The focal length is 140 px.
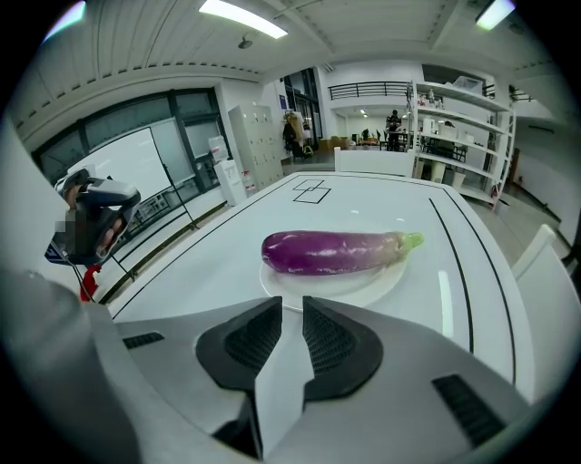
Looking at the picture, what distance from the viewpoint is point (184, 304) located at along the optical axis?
0.13m

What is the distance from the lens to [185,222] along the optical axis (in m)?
2.06

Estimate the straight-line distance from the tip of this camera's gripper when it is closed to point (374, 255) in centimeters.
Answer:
9.1

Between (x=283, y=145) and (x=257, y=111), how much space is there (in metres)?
1.27

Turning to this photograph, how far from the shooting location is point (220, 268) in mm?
171

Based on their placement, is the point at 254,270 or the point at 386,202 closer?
the point at 254,270

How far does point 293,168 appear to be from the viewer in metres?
3.13

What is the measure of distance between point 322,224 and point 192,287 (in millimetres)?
207

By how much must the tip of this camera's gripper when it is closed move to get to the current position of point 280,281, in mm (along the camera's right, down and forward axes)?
(-4, 0, 32)

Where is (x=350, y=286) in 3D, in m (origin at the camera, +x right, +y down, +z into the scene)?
(0.056, 0.053, 0.120)

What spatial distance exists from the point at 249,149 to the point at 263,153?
0.33 m

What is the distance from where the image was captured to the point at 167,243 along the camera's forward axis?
1.80 m

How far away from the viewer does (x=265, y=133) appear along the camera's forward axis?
2.38 m

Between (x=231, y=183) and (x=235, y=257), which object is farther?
(x=231, y=183)

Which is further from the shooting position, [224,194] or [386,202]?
[224,194]

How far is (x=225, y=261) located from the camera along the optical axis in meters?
0.18

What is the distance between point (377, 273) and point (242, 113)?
2.87 metres

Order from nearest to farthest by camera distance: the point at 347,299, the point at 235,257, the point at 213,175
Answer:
1. the point at 347,299
2. the point at 235,257
3. the point at 213,175

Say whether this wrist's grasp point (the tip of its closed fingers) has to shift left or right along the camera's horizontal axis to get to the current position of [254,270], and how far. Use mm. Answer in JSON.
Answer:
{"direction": "left", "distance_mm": 38}

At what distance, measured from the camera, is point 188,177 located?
208.9 centimetres

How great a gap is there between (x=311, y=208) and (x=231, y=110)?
9.712ft

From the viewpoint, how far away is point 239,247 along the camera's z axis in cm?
20.0

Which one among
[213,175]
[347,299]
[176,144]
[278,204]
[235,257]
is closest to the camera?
[347,299]

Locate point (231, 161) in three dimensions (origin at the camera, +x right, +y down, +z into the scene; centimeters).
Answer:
(-100.8, -117.0, 206.8)

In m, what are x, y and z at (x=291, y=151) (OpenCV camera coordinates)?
(-0.002, -2.150, 3.421)

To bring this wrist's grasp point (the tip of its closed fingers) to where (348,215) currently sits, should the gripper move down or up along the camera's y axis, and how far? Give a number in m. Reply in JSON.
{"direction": "up", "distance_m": 0.079}

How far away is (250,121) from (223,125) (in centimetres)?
69.5
